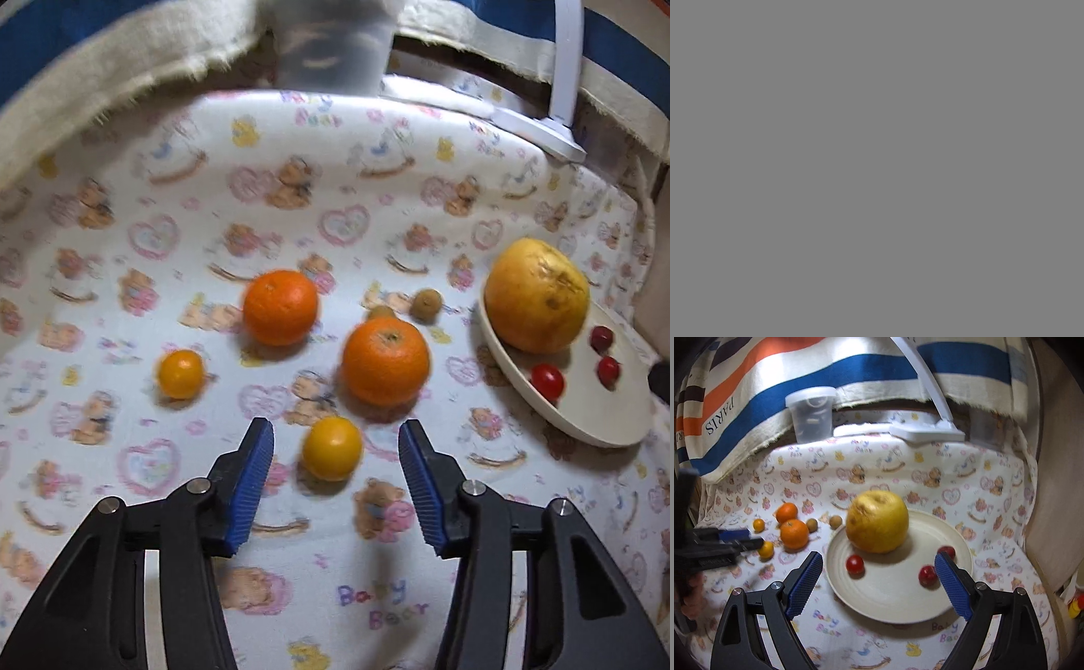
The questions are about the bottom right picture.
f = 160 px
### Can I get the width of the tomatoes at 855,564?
approx. 2.3 centimeters

